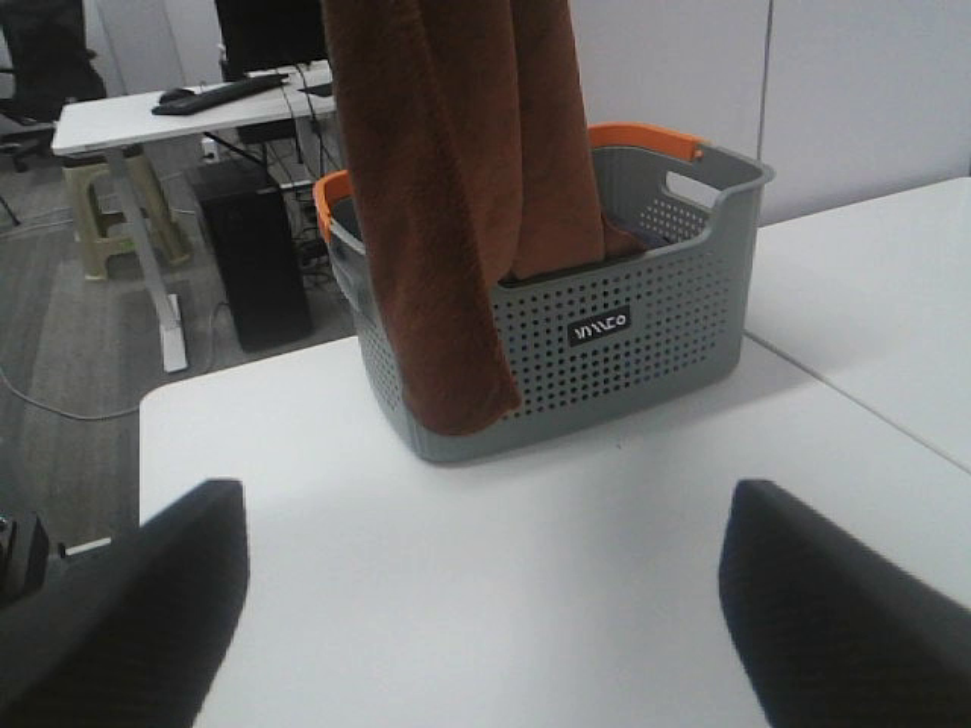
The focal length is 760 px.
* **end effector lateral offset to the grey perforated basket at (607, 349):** 9 centimetres to the right
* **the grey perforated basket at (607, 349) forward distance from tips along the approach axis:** 39 centimetres
